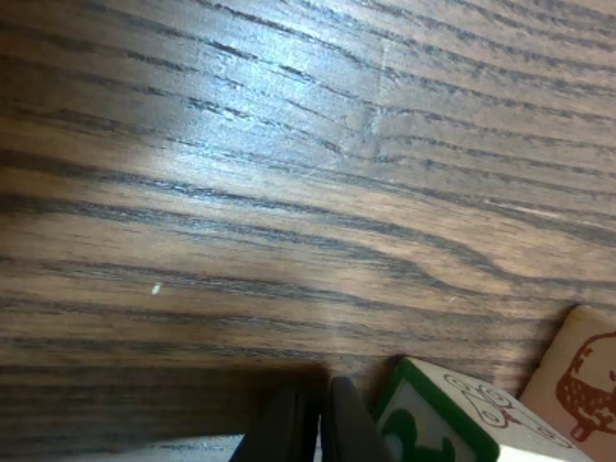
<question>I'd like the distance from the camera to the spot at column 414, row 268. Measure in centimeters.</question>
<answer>9.8 centimeters</answer>
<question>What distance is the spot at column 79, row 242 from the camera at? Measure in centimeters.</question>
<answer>7.4 centimeters</answer>
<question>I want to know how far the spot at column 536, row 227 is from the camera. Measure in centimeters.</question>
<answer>10.7 centimeters</answer>
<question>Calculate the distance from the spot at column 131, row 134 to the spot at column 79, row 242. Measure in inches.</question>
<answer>0.7 inches</answer>
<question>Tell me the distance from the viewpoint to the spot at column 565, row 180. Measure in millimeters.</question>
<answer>106 millimeters</answer>
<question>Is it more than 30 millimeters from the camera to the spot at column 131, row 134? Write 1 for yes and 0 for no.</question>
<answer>1</answer>
